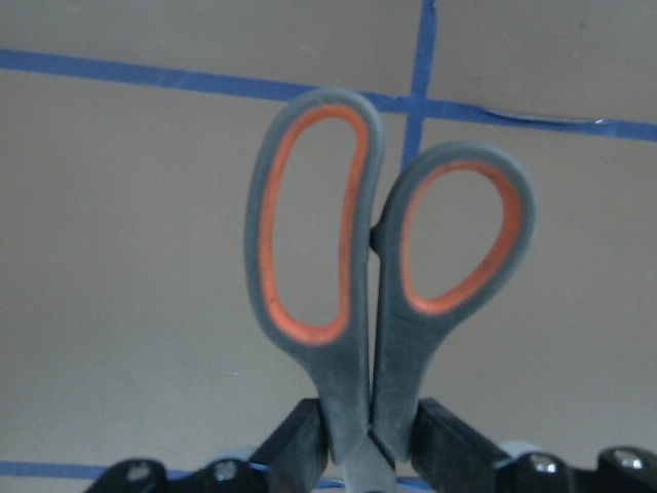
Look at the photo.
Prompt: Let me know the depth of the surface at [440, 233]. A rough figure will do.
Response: Roughly 28 cm.

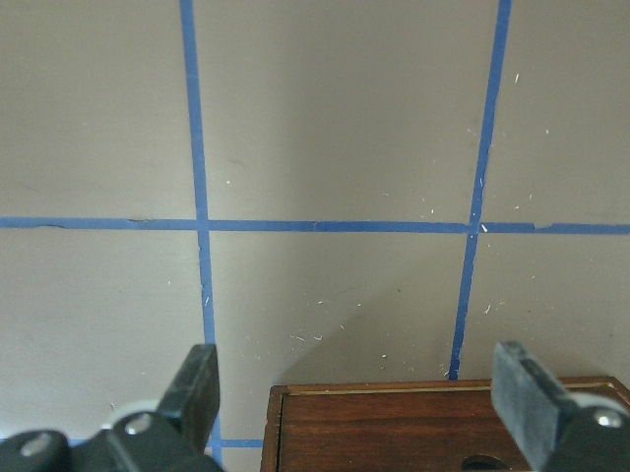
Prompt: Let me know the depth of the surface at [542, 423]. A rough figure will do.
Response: Roughly 11 cm.

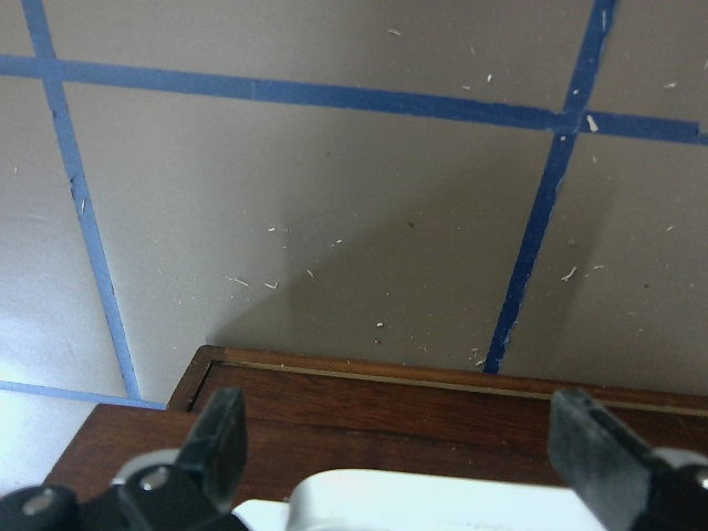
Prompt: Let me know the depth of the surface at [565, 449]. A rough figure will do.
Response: Roughly 13 cm.

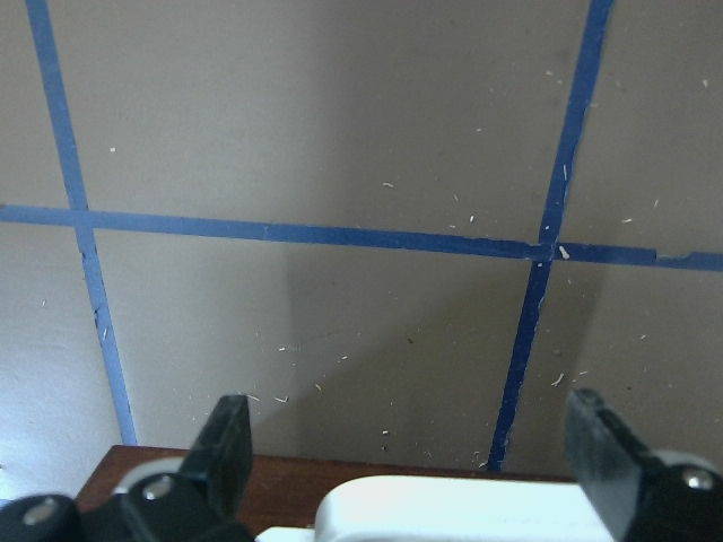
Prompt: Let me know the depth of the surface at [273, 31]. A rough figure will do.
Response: Roughly 23 cm.

